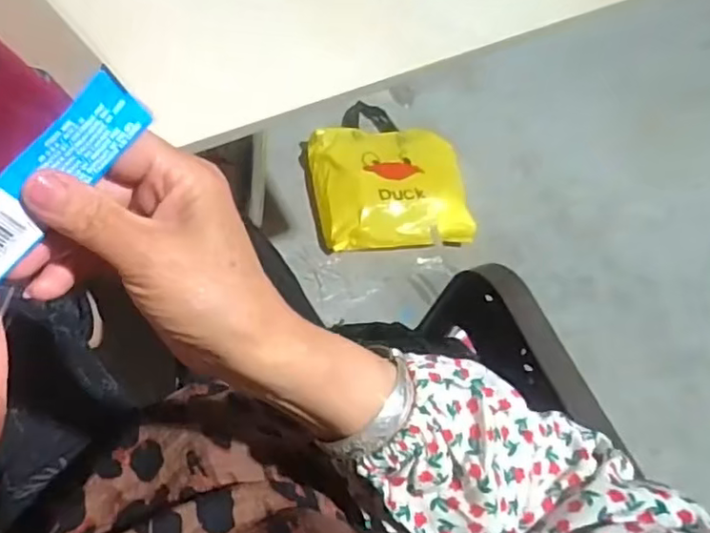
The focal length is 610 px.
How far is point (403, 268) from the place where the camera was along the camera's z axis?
1.343 m

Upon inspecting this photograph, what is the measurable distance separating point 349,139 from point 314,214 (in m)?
0.191

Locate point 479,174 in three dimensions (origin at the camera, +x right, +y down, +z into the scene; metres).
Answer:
(0.305, -0.229, 1.591)

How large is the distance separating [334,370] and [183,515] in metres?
0.119

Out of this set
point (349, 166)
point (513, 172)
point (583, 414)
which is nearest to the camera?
point (583, 414)

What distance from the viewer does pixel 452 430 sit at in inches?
11.90

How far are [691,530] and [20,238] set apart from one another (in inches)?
12.75

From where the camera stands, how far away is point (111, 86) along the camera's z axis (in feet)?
0.739

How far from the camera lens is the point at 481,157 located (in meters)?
1.583

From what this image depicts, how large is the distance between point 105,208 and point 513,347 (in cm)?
40.7

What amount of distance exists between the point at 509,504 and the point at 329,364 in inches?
4.65

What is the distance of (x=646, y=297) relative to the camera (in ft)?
4.399

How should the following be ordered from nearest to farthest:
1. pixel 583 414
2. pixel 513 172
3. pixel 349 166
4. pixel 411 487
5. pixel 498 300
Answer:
pixel 411 487 < pixel 583 414 < pixel 498 300 < pixel 349 166 < pixel 513 172

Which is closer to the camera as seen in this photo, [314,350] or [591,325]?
[314,350]

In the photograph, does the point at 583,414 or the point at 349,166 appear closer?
the point at 583,414

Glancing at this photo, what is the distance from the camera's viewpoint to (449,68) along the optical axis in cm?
151.7

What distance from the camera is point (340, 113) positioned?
4.765 ft

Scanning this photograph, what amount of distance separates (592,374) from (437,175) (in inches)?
21.49

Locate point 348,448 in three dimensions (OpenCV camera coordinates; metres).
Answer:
(-0.004, 0.086, 0.291)

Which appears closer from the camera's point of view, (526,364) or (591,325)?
(526,364)

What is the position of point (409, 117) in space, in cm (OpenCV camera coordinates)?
(12.7, -36.7, 154.5)

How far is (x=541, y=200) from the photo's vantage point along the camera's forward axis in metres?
1.516

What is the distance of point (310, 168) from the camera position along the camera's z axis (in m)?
1.381
